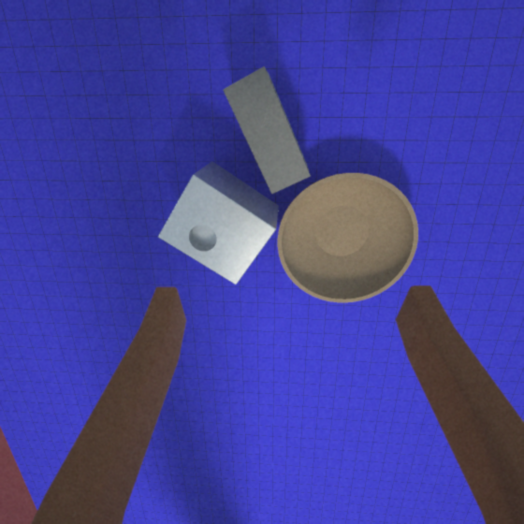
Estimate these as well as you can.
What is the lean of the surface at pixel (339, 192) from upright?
56 degrees.
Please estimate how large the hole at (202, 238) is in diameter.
0.7 inches.
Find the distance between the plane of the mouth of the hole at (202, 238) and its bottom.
0.3 inches.
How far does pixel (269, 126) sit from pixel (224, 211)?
2.3 inches.
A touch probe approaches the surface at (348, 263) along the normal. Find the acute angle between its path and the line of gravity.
29 degrees.
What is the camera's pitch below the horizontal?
65 degrees.
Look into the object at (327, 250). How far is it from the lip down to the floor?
1.0 inches.
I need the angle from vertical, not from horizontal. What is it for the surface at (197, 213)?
90 degrees.
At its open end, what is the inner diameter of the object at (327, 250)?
3.8 inches.
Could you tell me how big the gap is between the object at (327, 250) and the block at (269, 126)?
0.4 inches.
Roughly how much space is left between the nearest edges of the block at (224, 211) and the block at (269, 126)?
0.6 inches.
